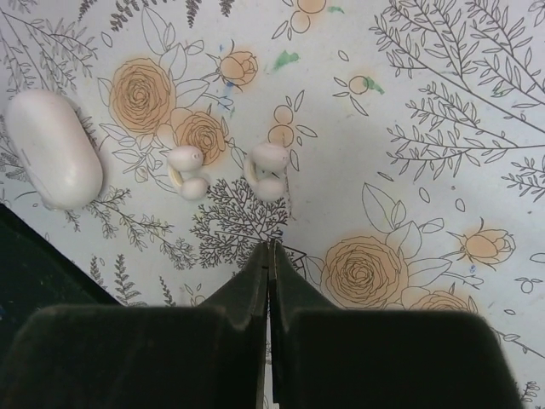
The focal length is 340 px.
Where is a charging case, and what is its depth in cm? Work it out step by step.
Position in the image: (55, 152)
Edges: (25, 91), (82, 206)
Apparent size = √((82 − 25)² + (206 − 91)²) = 128 px
Actual size ≈ 6.5 cm
Depth = focal length × actual size ÷ apparent size = 340 × 6.5 ÷ 128 = 17.3 cm
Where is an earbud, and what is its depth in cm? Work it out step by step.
Position in the image: (269, 157)
Edges: (261, 199), (268, 143)
Apparent size = √((268 − 261)² + (199 − 143)²) = 56 px
Actual size ≈ 2.6 cm
Depth = focal length × actual size ÷ apparent size = 340 × 2.6 ÷ 56 = 15.8 cm
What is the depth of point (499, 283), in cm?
14.7
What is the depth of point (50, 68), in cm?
19.0
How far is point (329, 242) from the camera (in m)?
0.164
